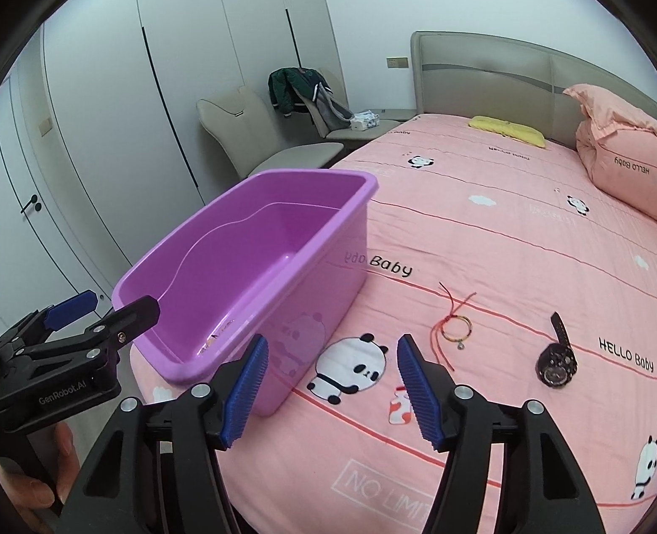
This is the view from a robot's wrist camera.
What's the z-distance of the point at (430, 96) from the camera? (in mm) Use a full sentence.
The distance from the camera to the point at (430, 96) is 1349 mm.
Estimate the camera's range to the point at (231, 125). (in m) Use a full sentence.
Looking through the camera, the point at (231, 125) is about 1.049 m away.
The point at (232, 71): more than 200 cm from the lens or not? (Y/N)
N
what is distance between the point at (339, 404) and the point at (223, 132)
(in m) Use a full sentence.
In the real scene, the point at (339, 404) and the point at (223, 132) are separated by 1.187 m, point to point.
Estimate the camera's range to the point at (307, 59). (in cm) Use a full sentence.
From the lens, the point at (307, 59) is about 141.4 cm away.
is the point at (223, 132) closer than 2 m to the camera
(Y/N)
Y
